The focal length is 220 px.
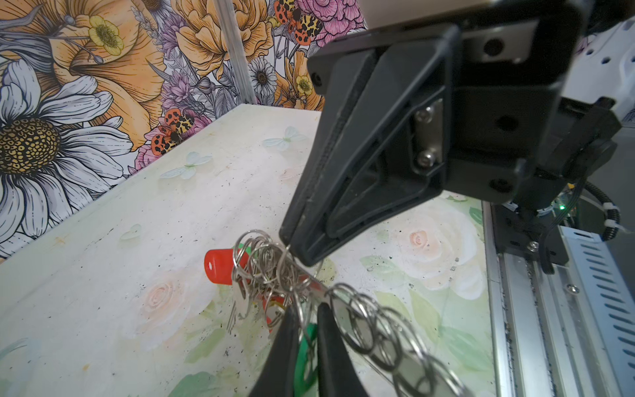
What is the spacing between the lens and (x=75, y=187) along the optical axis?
1.569 feet

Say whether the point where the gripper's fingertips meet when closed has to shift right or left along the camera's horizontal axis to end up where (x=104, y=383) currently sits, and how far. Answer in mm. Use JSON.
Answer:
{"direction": "left", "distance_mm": 220}

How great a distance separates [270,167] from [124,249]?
0.289 metres

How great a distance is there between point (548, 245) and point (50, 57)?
0.844m

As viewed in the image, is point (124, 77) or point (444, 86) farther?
point (124, 77)

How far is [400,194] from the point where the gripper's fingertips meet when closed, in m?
0.065

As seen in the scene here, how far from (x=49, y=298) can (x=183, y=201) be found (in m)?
0.216

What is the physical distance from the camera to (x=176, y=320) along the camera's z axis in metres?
0.279

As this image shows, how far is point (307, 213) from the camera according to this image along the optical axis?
75mm

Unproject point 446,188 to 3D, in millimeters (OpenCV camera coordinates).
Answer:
(67, -1, 109)

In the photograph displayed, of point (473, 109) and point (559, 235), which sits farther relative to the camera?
point (559, 235)

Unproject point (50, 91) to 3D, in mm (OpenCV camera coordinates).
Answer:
(-487, -174, 418)

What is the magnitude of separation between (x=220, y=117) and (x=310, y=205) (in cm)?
74.4

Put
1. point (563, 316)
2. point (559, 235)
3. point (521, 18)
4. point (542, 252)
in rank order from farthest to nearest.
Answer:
point (559, 235) > point (542, 252) > point (563, 316) > point (521, 18)

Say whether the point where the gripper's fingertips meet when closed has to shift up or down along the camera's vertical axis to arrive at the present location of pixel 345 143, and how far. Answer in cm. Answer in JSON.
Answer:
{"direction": "up", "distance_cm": 6.6}

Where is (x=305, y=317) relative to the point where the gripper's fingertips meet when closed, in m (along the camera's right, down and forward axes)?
(-0.001, 0.001, 0.004)

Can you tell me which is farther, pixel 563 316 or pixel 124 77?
pixel 124 77

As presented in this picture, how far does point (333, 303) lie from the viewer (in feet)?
0.333

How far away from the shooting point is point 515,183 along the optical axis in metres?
0.087

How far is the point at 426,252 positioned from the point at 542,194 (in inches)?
6.61

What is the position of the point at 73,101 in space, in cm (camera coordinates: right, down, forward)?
(-47.5, -16.8, 44.8)

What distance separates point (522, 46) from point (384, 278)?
0.860 feet

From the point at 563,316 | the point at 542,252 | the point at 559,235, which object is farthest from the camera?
the point at 559,235

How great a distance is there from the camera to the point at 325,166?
7.8 centimetres

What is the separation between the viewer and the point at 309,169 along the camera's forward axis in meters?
0.080

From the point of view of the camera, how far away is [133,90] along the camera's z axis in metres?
0.536

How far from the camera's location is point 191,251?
1.157 ft
